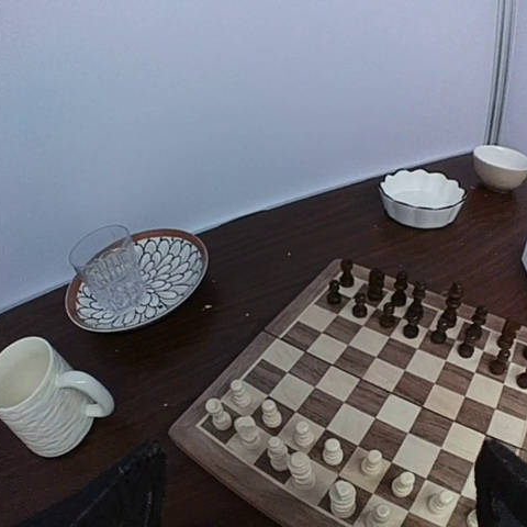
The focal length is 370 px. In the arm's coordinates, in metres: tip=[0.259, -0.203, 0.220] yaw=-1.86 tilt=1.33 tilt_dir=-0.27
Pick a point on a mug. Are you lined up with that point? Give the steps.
Mug: pixel (48, 403)
Spot straight below the gripper: below the image
Offset right in the image ~ -0.256 m
Offset up in the image ~ 0.090 m
Image right, in the arm's axes = (cos(yaw), sin(yaw)) = (cos(-1.86), sin(-1.86)) = (-0.285, -0.958)
Image up, in the arm's axes = (-sin(yaw), cos(yaw)) = (0.958, -0.285)
Move = offset right * image right + offset up * image up = -0.256 * (-0.285, -0.958) + 0.090 * (0.958, -0.285) = (0.159, 0.220) m
Goal = tip + move = (0.259, -0.203) + (0.159, 0.220) = (0.418, 0.017) m
Distance to move = sqrt(0.159**2 + 0.220**2) = 0.271 m
Lined up (within 0.02 m)? 0.271 >= 0.02, so no
